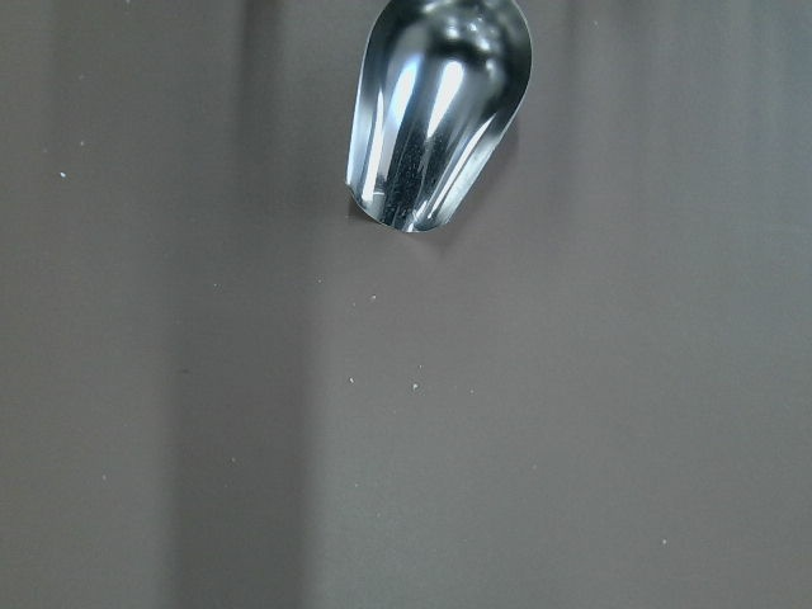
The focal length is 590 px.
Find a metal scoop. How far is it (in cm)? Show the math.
Position in the image: (447, 62)
Endpoints: (356, 99), (508, 124)
Span in the image = √((508 − 356)² + (124 − 99)²) = 154 px
Physical span ≈ 9.0 cm
Distance from the camera = focal length × physical span / span in the image = 590 × 9.0 / 154 = 34.5 cm
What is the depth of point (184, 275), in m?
0.374
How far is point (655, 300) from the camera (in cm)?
37.8
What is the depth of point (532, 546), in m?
0.379
